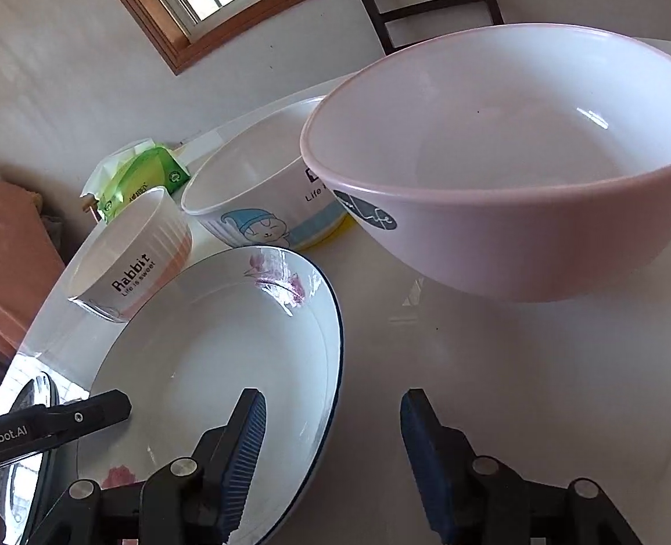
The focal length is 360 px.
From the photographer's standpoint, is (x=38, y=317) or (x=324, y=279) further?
(x=38, y=317)

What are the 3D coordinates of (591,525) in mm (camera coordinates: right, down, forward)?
(51, 47, 43)

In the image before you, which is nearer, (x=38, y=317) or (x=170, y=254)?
(x=170, y=254)

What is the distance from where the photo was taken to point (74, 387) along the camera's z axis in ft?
0.819

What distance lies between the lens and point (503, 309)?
0.436 ft

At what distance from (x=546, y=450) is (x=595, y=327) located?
0.051 meters

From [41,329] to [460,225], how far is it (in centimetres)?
61.9

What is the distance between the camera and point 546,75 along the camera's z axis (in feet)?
0.426

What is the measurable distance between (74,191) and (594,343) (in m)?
2.251

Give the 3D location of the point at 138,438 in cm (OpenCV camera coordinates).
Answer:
(-11.2, 9.1, 16.3)

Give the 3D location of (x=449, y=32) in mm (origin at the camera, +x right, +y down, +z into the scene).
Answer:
(309, -668, 786)

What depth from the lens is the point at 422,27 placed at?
31.27 inches

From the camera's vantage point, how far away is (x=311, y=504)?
0.112 m

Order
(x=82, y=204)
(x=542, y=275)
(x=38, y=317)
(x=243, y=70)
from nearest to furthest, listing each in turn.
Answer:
1. (x=542, y=275)
2. (x=38, y=317)
3. (x=243, y=70)
4. (x=82, y=204)

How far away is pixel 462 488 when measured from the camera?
6.3 cm

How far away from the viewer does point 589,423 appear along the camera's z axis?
0.290 feet

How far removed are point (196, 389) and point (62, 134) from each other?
1883mm

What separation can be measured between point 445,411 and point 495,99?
0.147m

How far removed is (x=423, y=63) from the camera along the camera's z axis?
153 millimetres

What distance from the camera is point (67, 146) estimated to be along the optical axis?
1.364 m

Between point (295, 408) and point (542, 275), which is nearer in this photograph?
point (542, 275)

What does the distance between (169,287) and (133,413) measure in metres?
0.081

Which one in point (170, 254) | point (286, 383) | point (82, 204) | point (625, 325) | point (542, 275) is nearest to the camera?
point (542, 275)
